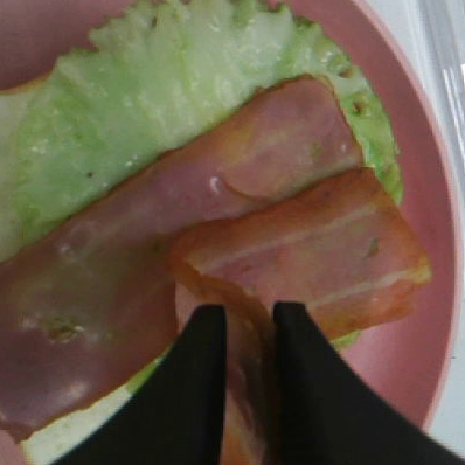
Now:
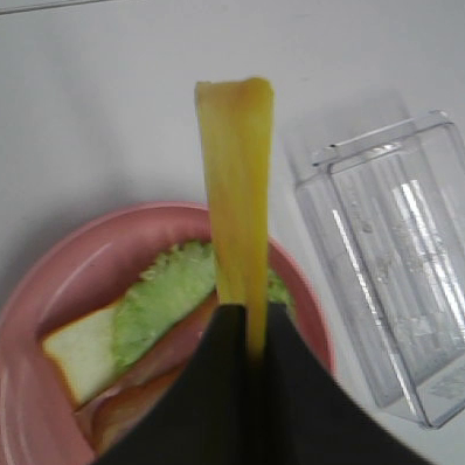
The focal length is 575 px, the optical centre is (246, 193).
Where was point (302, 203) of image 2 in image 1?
out of view
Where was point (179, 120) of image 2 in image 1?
out of view
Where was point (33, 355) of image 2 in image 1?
out of view
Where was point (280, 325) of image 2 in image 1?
on the gripper
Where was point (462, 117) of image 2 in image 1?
out of view
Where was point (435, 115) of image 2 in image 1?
out of view
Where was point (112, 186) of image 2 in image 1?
out of view
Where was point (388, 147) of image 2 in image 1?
out of view
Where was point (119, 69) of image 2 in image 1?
out of view
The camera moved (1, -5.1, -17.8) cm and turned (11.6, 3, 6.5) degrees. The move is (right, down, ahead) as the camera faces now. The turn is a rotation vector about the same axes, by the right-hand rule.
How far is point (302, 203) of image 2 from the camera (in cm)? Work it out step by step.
In image 1: out of view, so can't triangulate
Depth: about 42.5 cm
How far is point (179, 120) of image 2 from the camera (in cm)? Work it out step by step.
In image 1: out of view, so can't triangulate
Depth: about 39.4 cm
